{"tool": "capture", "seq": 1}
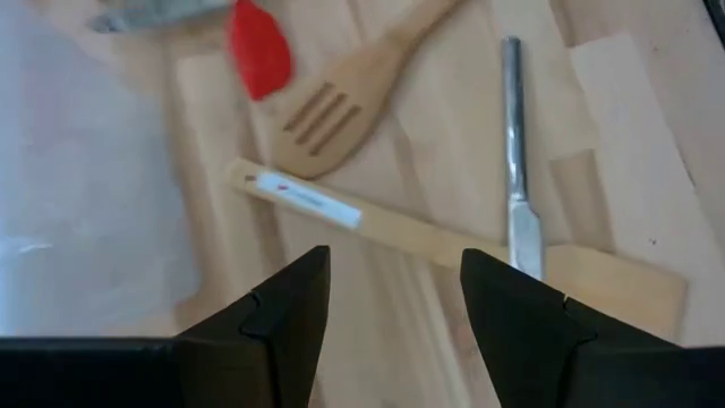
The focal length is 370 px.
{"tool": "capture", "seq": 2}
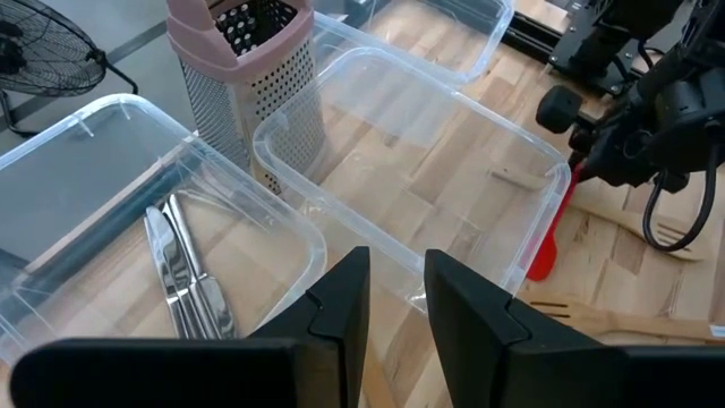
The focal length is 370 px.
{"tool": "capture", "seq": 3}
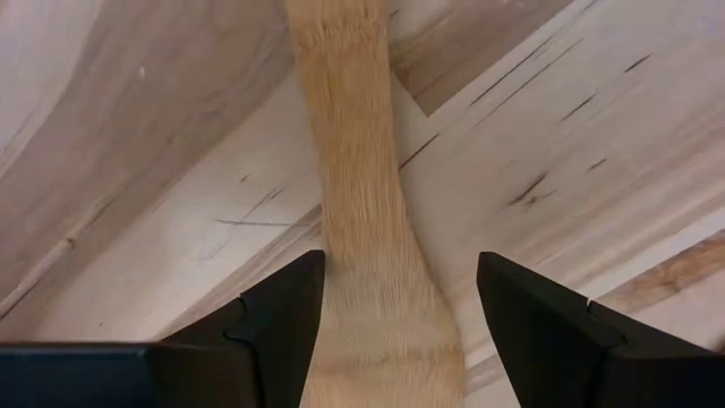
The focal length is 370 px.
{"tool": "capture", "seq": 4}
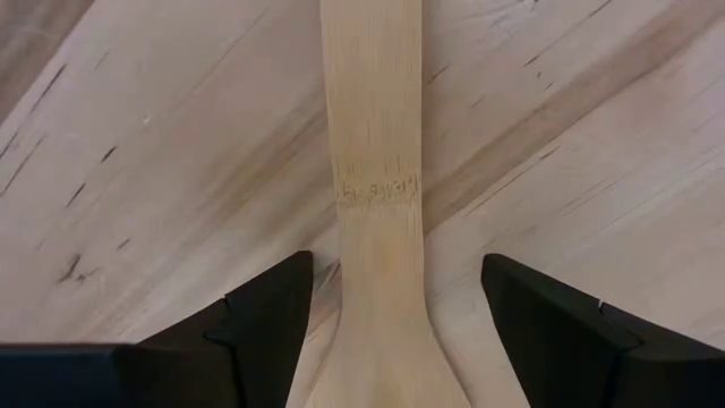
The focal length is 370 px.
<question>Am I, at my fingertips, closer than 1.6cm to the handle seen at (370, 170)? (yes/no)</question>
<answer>no</answer>
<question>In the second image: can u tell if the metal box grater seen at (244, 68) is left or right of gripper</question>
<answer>left</answer>
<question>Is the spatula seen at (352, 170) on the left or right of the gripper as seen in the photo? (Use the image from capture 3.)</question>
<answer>left</answer>
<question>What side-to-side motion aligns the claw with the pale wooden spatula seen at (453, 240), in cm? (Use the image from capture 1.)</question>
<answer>right 4.8</answer>
